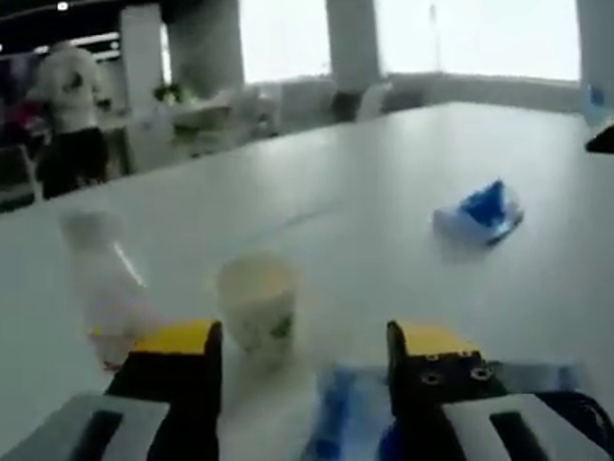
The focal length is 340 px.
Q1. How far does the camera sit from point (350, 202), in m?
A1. It's 0.60 m away.

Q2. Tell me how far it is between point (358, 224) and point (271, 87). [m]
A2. About 2.65 m.

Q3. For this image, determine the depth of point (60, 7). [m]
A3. Maybe 3.04 m.

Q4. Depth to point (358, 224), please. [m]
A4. The camera is 0.51 m from point (358, 224).

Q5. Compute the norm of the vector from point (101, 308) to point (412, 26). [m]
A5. About 2.93 m.

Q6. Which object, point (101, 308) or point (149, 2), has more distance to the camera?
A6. Point (149, 2), it's more distant.

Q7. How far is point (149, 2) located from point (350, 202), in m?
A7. Approximately 5.87 m.

